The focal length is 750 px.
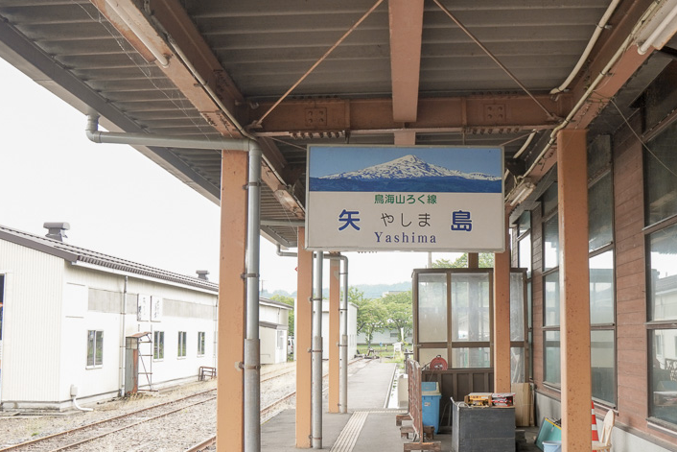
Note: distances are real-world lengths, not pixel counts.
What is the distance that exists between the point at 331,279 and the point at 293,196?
6553mm

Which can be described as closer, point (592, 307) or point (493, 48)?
point (493, 48)

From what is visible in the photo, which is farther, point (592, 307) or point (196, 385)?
point (196, 385)

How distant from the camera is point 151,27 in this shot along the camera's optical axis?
181 inches

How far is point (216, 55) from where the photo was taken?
627 cm

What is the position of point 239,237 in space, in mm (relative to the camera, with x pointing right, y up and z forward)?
(-897, -108, 7044)

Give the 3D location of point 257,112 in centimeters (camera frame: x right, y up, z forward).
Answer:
(-75, 107, 730)

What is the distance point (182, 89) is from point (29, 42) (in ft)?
3.66

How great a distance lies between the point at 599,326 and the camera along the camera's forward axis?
8966 mm

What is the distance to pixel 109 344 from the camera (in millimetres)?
22331

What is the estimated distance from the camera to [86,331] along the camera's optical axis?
67.6 ft

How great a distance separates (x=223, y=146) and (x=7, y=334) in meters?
14.6

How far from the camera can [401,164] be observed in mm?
6434

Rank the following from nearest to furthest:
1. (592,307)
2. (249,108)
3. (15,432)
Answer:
1. (249,108)
2. (592,307)
3. (15,432)

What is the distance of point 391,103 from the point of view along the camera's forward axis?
712cm

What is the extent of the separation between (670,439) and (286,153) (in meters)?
5.71

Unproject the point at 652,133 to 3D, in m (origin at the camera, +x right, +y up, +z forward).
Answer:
(3.08, 0.91, 7.09)

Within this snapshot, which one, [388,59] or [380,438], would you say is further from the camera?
[380,438]

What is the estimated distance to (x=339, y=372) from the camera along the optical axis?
18.7 m

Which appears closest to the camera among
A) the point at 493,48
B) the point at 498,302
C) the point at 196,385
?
the point at 493,48

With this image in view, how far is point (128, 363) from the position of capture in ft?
75.9

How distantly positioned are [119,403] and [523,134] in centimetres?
1671

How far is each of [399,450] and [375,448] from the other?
448 millimetres
